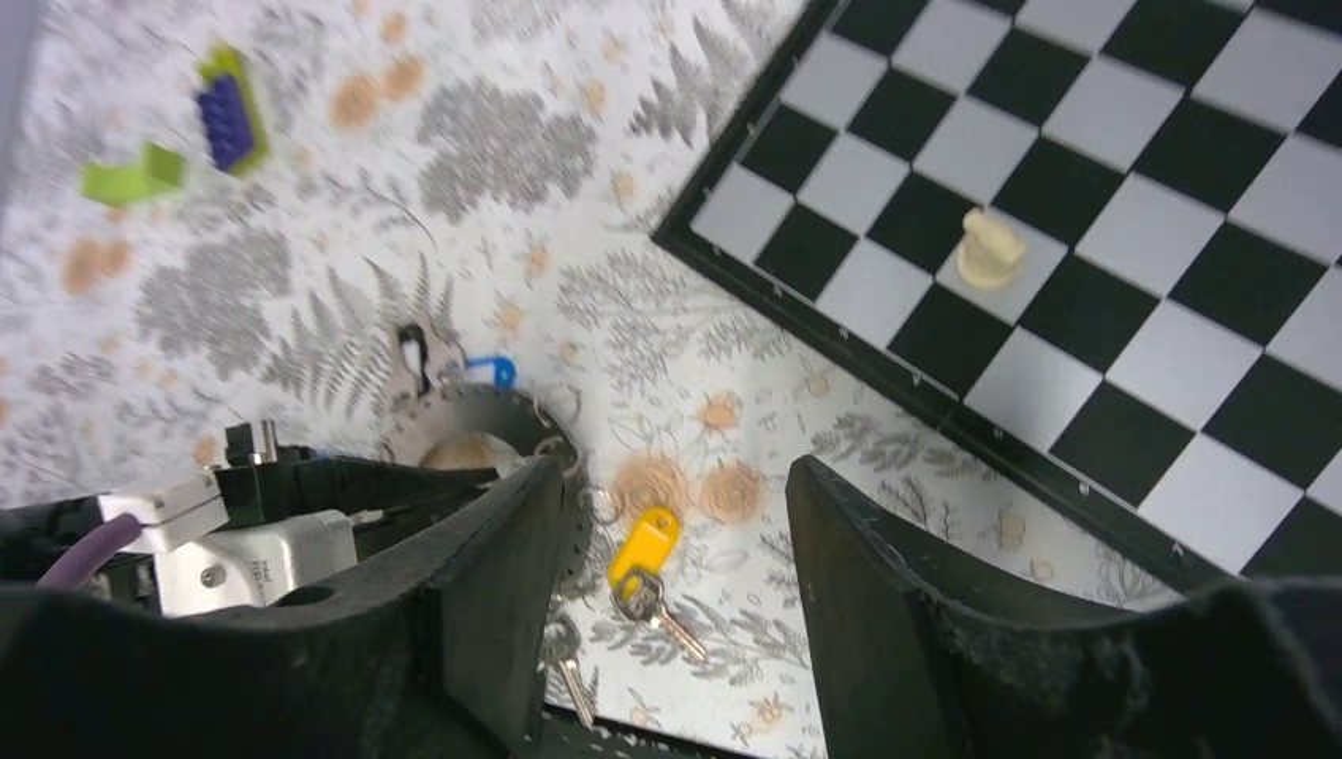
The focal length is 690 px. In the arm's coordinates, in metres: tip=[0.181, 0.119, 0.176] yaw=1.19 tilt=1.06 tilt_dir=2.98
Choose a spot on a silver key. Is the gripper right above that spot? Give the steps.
Silver key: pixel (640, 604)
Spot straight below the gripper: (809, 479)
Error right in the image: about -0.086 m
Error up in the image: about -0.060 m
Image right, in the arm's axes = (cos(yaw), sin(yaw)) = (cos(1.19), sin(1.19)) = (0.372, 0.928)
Image up, in the arm's axes = (-sin(yaw), cos(yaw)) = (-0.928, 0.372)
Move = error right * image right + error up * image up = -0.086 * (0.372, 0.928) + (-0.060) * (-0.928, 0.372) = (0.024, -0.102) m
Goal = tip + move = (0.181, 0.119) + (0.024, -0.102) = (0.205, 0.017) m
Distance to move = sqrt(0.024^2 + (-0.102)^2) = 0.105 m
Lined up (within 0.02 m)? 0.105 >= 0.02, so no
